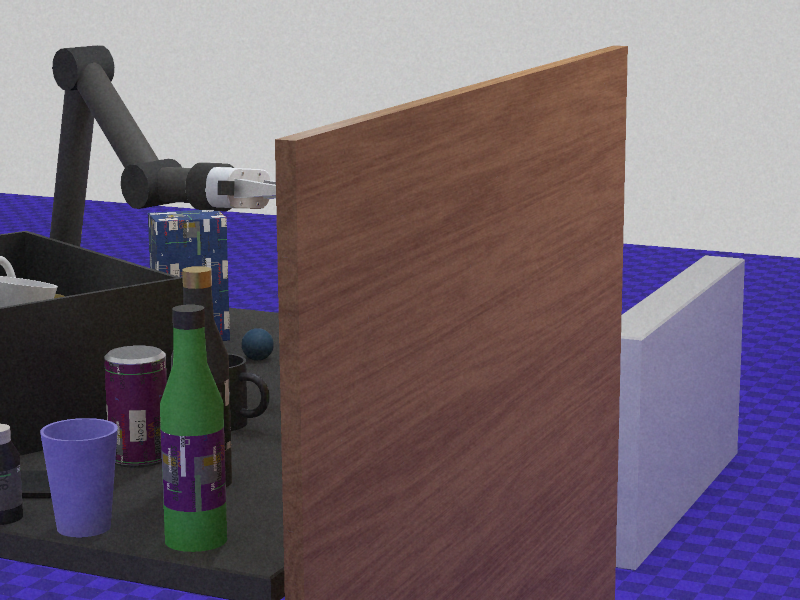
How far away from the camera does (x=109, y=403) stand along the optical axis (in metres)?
1.94

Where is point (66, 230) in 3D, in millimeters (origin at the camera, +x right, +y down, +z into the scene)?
(-453, -94, 2438)

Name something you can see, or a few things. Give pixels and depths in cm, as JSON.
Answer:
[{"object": "cup", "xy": [81, 474], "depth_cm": 172.4}, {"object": "can", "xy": [136, 402], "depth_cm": 193.0}]

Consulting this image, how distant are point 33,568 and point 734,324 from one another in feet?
5.32

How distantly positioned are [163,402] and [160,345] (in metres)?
0.40

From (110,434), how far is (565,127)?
718 millimetres

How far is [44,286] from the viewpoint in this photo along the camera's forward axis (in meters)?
2.09

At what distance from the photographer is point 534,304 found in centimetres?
210.7

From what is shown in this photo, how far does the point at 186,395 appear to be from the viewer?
5.503 ft

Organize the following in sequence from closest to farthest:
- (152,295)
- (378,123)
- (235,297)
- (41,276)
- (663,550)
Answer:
(378,123), (152,295), (41,276), (663,550), (235,297)

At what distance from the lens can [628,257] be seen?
20.695 ft

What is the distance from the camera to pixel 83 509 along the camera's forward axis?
1.74m

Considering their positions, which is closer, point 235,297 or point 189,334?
point 189,334

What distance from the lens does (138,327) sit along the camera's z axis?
206.4 cm

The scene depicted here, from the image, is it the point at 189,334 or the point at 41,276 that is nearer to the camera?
the point at 189,334

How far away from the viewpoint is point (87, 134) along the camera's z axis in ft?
7.85

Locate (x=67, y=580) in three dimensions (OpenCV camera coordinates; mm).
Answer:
(-637, 538, 3440)

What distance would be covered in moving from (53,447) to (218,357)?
21.2 centimetres
